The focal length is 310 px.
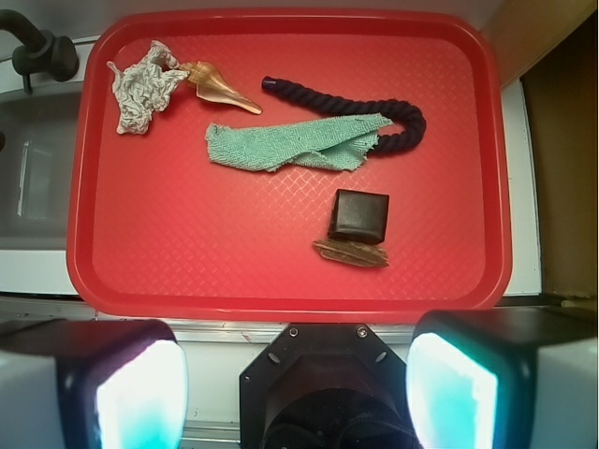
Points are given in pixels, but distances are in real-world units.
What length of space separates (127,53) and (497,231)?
434mm

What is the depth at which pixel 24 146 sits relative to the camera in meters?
0.345

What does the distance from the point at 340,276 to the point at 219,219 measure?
132 millimetres

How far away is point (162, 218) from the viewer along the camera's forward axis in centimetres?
31.0

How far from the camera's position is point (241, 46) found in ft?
1.067

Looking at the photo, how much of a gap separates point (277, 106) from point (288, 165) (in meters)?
0.064

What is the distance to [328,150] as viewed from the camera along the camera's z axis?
11.95 inches

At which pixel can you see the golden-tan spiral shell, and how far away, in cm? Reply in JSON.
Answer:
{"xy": [221, 89], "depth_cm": 30.8}

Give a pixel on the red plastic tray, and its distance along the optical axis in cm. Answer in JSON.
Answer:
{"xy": [280, 271], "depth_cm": 30.3}

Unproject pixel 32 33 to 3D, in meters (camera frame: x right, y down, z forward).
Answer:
(-0.269, -0.209, 0.291)

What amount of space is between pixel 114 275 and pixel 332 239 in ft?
0.727

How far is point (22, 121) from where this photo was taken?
34.7 centimetres

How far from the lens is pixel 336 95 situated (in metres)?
0.316

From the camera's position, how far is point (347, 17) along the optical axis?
0.312 metres

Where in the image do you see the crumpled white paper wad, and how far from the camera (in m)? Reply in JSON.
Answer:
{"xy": [141, 87], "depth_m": 0.307}

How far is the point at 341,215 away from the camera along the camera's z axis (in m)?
0.281

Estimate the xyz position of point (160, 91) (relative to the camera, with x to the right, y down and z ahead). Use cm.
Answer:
(-12.5, -13.9, 30.4)
